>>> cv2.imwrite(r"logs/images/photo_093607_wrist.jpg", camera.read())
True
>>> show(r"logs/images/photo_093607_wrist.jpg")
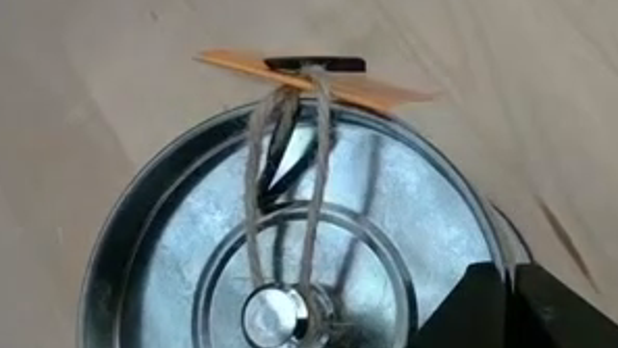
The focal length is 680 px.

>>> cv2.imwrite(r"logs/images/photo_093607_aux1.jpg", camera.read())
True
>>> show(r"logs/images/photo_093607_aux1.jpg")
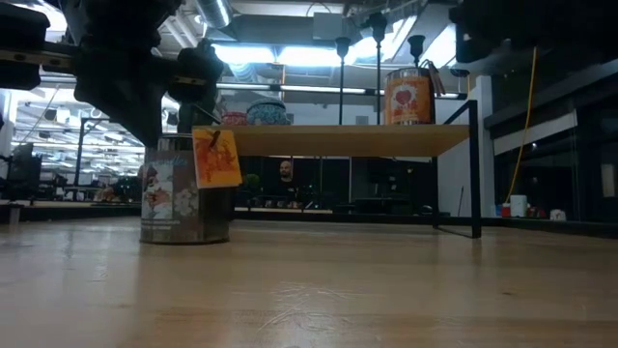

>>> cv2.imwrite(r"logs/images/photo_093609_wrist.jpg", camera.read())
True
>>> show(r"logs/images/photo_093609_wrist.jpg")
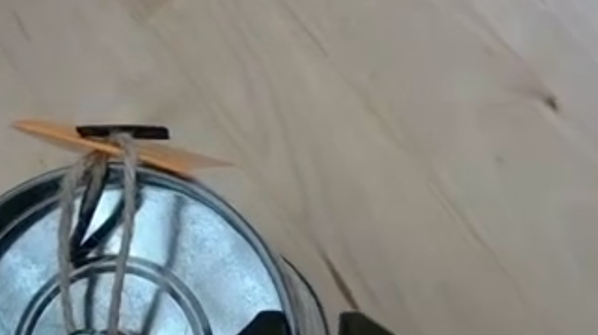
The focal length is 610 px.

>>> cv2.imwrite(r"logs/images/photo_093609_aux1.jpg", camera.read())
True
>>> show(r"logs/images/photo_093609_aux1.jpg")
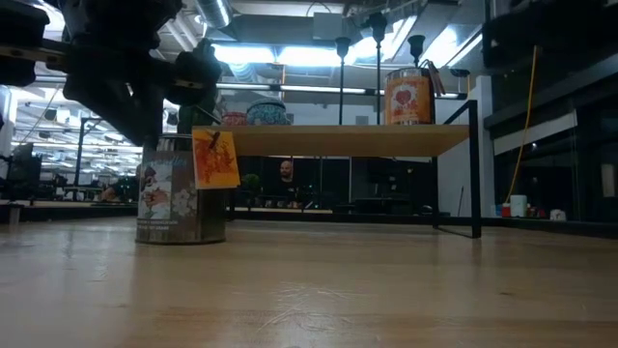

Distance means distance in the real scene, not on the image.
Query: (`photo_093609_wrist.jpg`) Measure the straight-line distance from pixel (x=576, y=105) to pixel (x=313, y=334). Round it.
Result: 11 cm
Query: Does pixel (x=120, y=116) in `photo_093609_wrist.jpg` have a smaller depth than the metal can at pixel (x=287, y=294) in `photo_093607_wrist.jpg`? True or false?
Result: False
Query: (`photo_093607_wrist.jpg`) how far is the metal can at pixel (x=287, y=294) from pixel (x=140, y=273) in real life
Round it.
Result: 3 cm
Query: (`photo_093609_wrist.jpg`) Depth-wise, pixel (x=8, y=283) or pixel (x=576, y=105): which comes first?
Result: Pixel (x=8, y=283)
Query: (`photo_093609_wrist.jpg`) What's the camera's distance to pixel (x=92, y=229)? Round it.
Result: 13 cm
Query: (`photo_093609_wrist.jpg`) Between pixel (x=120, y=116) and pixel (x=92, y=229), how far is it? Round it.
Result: 9 cm
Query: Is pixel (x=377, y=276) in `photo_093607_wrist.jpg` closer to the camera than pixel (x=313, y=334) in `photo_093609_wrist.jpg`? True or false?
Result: True
